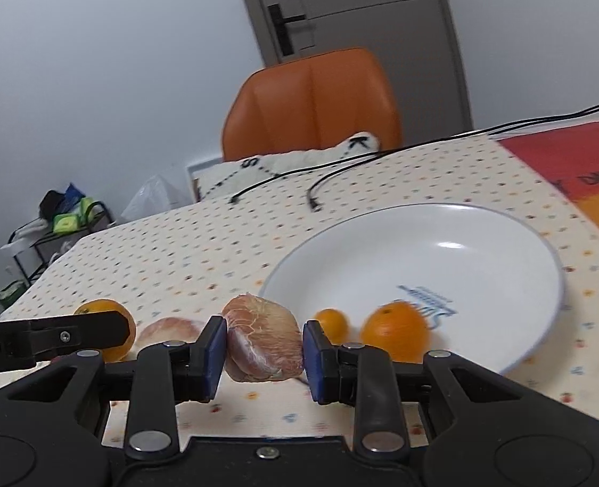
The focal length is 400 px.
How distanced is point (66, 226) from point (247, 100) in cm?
125.1

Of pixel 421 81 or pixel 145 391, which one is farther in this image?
pixel 421 81

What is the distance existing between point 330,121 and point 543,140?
0.55 m

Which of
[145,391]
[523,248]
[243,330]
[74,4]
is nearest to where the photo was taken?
[145,391]

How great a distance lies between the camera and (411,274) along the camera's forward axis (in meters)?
0.30

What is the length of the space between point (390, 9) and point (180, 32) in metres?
0.91

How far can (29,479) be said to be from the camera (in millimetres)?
39

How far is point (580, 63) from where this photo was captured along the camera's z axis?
754mm

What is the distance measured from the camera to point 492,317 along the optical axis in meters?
0.23

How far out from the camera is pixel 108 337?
155 mm

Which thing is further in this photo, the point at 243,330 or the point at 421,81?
the point at 421,81

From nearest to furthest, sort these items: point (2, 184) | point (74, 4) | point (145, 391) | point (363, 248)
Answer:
point (145, 391)
point (363, 248)
point (74, 4)
point (2, 184)

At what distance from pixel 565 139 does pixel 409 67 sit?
50.70 inches

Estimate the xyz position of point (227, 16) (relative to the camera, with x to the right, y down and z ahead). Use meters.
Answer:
(-0.292, -0.967, 1.487)

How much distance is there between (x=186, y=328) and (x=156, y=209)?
56.92 inches

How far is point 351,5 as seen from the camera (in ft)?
4.78

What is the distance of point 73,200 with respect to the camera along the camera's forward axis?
1768 mm

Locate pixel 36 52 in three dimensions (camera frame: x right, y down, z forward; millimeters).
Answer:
(-1290, -950, 1493)

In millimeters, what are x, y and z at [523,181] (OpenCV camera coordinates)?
(248, -65, 386)

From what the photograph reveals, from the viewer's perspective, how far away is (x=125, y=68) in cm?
157.2

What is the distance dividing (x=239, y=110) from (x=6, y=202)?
1795 mm

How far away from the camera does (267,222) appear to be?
0.47 metres

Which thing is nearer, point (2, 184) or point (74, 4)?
point (74, 4)
